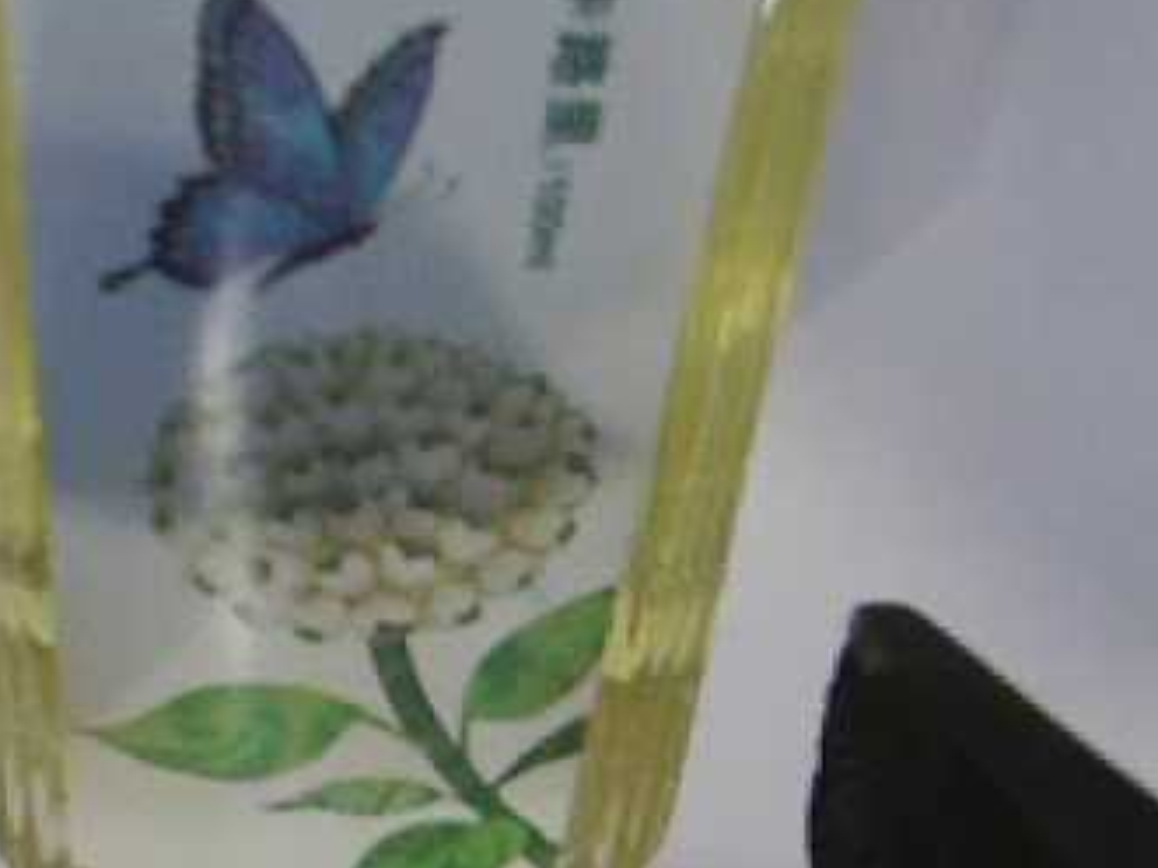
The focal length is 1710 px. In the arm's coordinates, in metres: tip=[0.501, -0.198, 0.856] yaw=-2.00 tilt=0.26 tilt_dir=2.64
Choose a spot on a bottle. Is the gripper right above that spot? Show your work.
Bottle: pixel (397, 229)
Where the gripper would land: (367, 663)
Gap right in the picture: about 0.001 m
Gap up in the picture: about 0.037 m
Picture right, in the arm's axes = (cos(yaw), sin(yaw)) = (cos(-2.00), sin(-2.00)) = (-0.416, -0.909)
Picture up, in the arm's axes = (-sin(yaw), cos(yaw)) = (0.909, -0.416)
Move = gap right * picture right + gap up * picture up = 0.001 * (-0.416, -0.909) + 0.037 * (0.909, -0.416) = (0.033, -0.016) m
Target = tip + move = (0.501, -0.198) + (0.033, -0.016) = (0.534, -0.214) m
Length of the move = sqrt(0.033^2 + (-0.016)^2) = 0.037 m
Lined up (within 0.02 m)? 0.037 >= 0.02, so no
